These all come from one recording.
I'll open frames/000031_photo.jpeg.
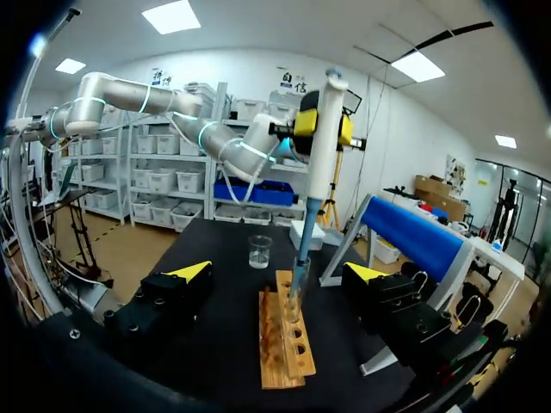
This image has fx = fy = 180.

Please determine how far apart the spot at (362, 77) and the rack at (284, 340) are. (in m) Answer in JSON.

{"answer_m": 3.16}

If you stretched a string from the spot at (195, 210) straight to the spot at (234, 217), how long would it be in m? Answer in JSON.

{"answer_m": 0.51}

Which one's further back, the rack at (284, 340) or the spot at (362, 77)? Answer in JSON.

{"answer": "spot at (362, 77)"}

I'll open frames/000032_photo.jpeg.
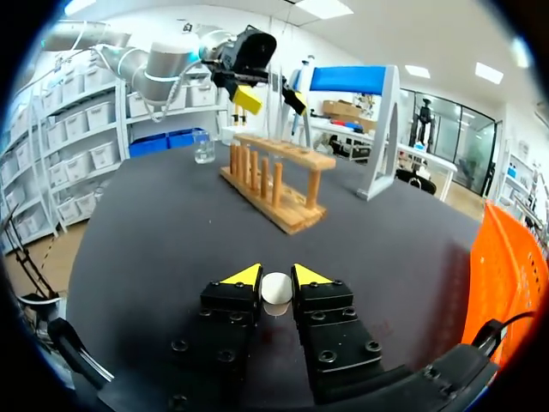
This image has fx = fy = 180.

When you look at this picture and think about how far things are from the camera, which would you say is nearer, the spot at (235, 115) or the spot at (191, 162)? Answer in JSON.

{"answer": "spot at (191, 162)"}

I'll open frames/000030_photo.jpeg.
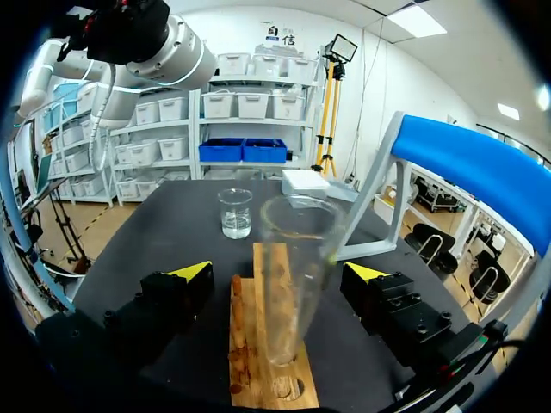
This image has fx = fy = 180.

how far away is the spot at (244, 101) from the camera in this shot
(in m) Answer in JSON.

{"answer_m": 1.39}

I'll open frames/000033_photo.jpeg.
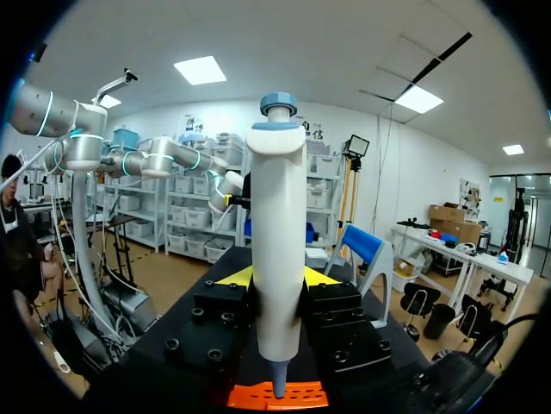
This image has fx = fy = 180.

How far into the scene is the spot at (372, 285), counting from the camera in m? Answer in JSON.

{"answer_m": 2.01}

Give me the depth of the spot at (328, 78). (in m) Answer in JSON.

{"answer_m": 1.90}

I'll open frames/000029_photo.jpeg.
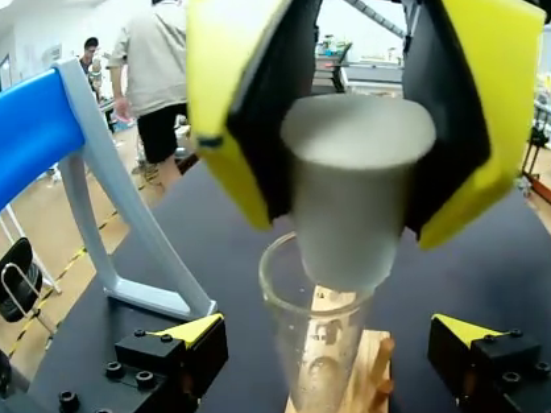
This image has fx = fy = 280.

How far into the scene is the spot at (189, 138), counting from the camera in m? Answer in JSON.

{"answer_m": 2.44}

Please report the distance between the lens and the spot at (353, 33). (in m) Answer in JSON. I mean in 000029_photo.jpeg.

{"answer_m": 4.08}

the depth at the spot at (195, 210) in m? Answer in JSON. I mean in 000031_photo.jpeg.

{"answer_m": 2.04}

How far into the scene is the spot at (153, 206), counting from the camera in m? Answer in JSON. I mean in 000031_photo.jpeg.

{"answer_m": 1.82}

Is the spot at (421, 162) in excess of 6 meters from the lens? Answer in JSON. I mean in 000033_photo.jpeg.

{"answer": false}

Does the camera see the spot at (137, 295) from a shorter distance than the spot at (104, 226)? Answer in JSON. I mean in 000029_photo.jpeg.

{"answer": true}

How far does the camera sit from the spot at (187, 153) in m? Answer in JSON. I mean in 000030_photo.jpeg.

{"answer_m": 1.77}

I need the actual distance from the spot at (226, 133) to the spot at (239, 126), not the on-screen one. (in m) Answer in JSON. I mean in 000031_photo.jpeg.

{"answer_m": 1.80}

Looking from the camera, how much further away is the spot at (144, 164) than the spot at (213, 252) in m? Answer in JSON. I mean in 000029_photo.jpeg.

{"answer_m": 2.36}

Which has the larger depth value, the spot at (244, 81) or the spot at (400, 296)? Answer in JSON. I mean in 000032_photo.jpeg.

{"answer": "spot at (244, 81)"}

